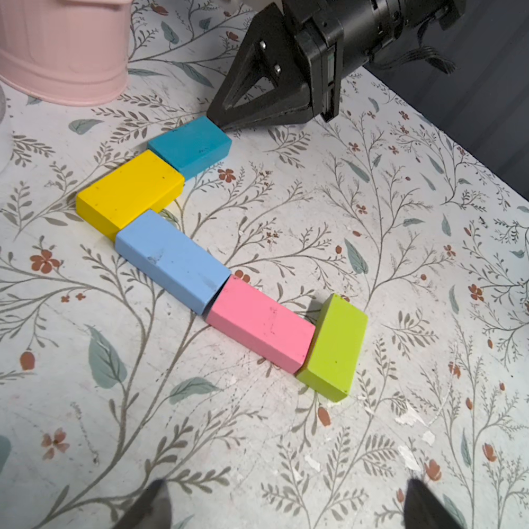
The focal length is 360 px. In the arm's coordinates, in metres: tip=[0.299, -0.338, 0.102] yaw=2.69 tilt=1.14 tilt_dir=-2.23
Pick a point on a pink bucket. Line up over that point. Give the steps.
Pink bucket: at (51, 26)
Spot straight below the gripper: (210, 527)
Gap right in the image ≈ -0.132 m
Gap up in the image ≈ 0.223 m
Image right, in the arm's axes = (cos(yaw), sin(yaw)) = (cos(2.69), sin(2.69)) = (-0.900, 0.436)
Image up, in the arm's axes = (-sin(yaw), cos(yaw)) = (-0.436, -0.900)
Move = gap right × image right + gap up × image up = -0.132 × (-0.900, 0.436) + 0.223 × (-0.436, -0.900) = (0.022, -0.258) m
Target = tip + move = (0.299, -0.338) + (0.022, -0.258) = (0.321, -0.596) m
Length of the move = √(0.022² + (-0.258)²) = 0.259 m
Lined up to begin with (within 0.02 m)? 0.259 ≥ 0.02, so no
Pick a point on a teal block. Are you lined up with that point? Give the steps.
Teal block: at (189, 147)
Spot straight below the gripper: (210, 527)
Gap right in the image ≈ -0.046 m
Gap up in the image ≈ 0.212 m
Image right, in the arm's axes = (cos(yaw), sin(yaw)) = (cos(2.69), sin(2.69)) = (-0.900, 0.436)
Image up, in the arm's axes = (-sin(yaw), cos(yaw)) = (-0.436, -0.900)
Move = gap right × image right + gap up × image up = -0.046 × (-0.900, 0.436) + 0.212 × (-0.436, -0.900) = (-0.051, -0.211) m
Target = tip + move = (0.299, -0.338) + (-0.051, -0.211) = (0.248, -0.549) m
Length of the move = √((-0.051)² + (-0.211)²) = 0.217 m
Lined up (within 0.02 m)? 0.217 ≥ 0.02, so no
